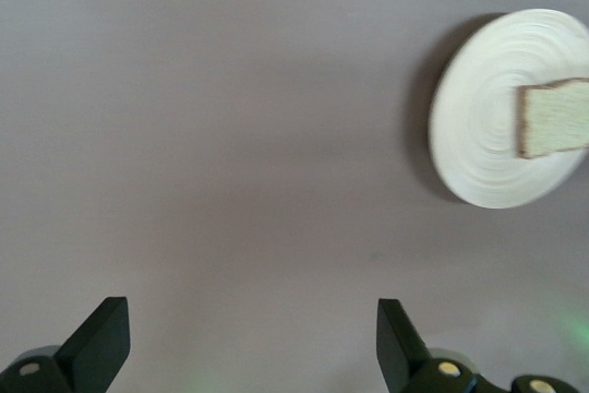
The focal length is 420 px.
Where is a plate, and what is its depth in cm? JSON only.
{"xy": [482, 115], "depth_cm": 64.5}
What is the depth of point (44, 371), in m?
0.10
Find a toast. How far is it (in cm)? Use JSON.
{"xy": [567, 115], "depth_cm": 64.3}
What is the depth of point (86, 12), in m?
0.49
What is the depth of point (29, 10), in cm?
47.8
